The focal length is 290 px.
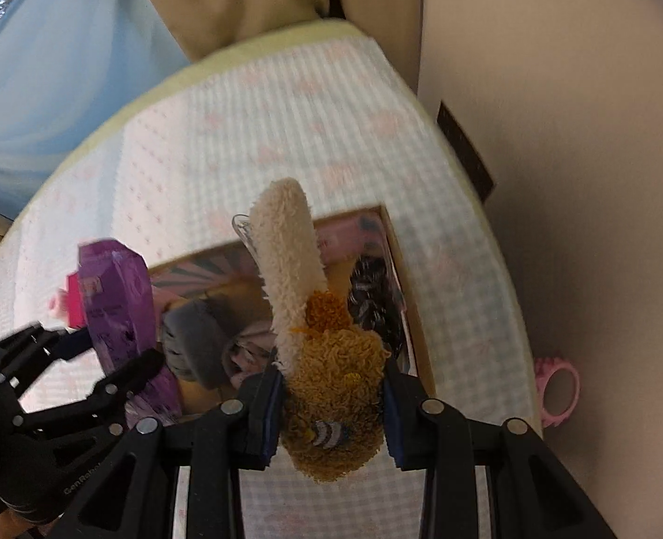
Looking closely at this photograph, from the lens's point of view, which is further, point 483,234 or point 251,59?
point 251,59

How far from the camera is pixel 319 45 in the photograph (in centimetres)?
41.9

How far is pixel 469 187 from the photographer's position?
31.3 centimetres

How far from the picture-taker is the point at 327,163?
348mm

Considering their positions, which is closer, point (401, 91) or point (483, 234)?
point (483, 234)

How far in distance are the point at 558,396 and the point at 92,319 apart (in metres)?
0.57

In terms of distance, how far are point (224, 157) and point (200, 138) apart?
0.08 meters

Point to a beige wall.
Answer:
[586,147]

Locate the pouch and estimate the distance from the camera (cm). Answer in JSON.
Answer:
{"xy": [114, 306], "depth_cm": 13.4}

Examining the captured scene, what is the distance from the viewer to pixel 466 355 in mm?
267

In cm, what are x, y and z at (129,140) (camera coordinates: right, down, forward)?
(-42.5, -27.9, 45.1)

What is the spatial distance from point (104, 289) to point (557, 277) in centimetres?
55.4

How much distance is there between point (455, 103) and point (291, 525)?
0.79 metres

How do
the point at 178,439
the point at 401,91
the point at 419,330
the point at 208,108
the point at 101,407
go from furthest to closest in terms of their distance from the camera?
the point at 208,108, the point at 401,91, the point at 419,330, the point at 101,407, the point at 178,439

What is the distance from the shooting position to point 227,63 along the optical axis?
0.46 metres

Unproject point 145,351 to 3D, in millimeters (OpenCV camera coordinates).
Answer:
(-113, 49, 142)

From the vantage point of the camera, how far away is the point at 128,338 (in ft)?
0.46

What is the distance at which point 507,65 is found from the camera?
295mm

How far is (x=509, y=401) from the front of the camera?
23.6 cm
